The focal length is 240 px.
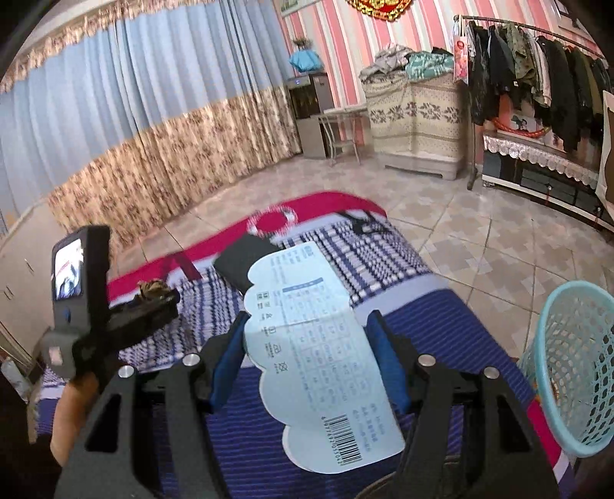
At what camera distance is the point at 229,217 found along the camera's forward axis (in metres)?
1.789

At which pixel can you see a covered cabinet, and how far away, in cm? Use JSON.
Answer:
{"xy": [415, 115], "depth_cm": 143.0}

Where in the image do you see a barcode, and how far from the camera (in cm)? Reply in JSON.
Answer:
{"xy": [343, 439], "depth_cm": 7.7}

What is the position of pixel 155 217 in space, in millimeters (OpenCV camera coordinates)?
(-1494, -337, 1951)

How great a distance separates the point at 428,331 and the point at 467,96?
6.058 ft

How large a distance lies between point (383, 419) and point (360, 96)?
269.3cm

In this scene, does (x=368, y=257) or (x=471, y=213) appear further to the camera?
(x=471, y=213)

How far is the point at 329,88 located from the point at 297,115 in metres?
0.496

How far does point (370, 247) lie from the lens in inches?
11.82

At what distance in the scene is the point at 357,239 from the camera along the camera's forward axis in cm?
32.0

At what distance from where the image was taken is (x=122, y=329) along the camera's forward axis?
12.6 cm

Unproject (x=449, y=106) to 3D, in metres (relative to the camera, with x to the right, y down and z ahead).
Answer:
(0.993, -1.025, 1.207)

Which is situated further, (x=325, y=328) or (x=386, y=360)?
(x=325, y=328)

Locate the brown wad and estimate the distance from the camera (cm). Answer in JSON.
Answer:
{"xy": [154, 290], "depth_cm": 24.2}

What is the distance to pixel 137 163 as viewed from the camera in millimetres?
1647

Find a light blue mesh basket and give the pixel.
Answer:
(572,369)

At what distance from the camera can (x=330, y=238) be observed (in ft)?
1.086

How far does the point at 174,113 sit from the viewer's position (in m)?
1.705

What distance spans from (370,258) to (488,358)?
0.181 meters

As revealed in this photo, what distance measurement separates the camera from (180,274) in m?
0.338

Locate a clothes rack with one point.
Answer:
[537, 77]

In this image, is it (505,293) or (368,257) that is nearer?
(368,257)
